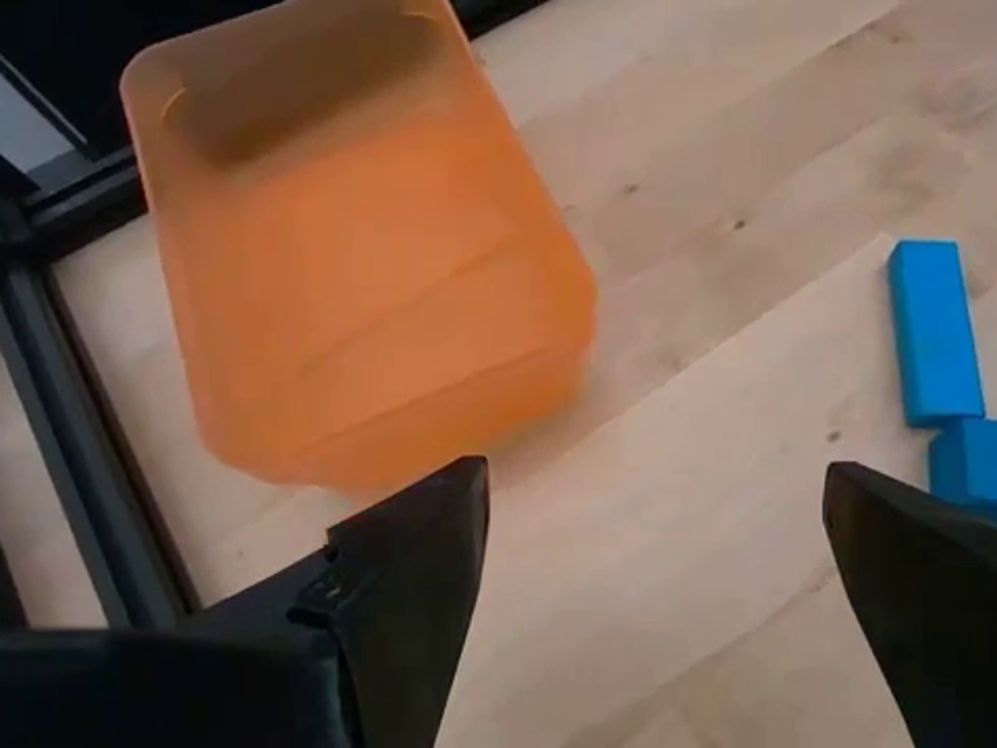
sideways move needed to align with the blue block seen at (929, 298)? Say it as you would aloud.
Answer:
Right by five inches.
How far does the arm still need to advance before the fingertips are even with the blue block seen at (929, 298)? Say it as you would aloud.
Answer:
Six inches.
